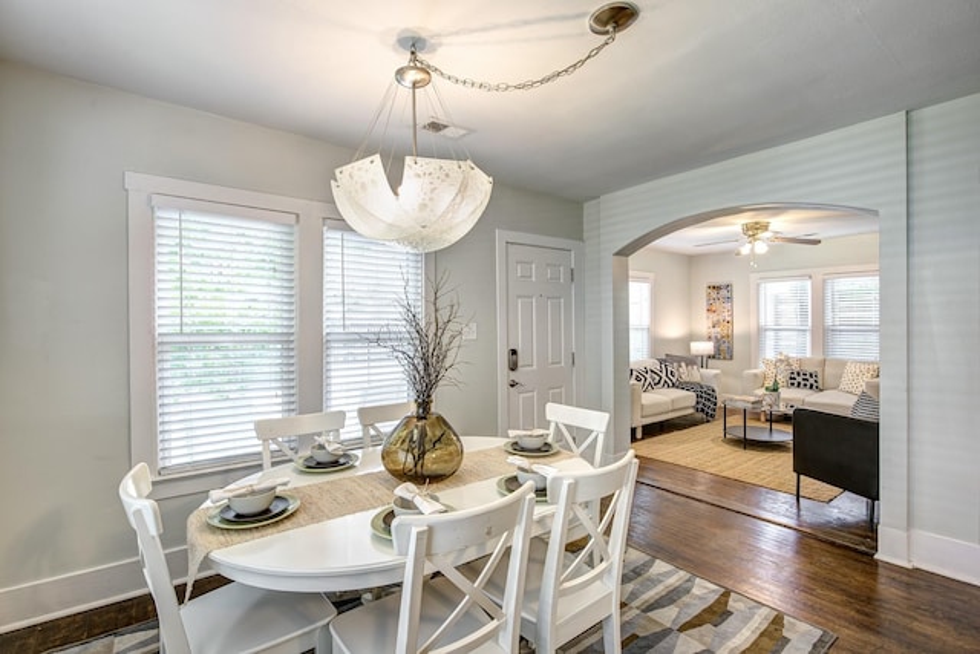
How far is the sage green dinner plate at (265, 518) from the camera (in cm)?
154.9
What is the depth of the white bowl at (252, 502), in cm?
156.7
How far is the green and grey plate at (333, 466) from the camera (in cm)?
214.1
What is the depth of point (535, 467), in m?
1.821
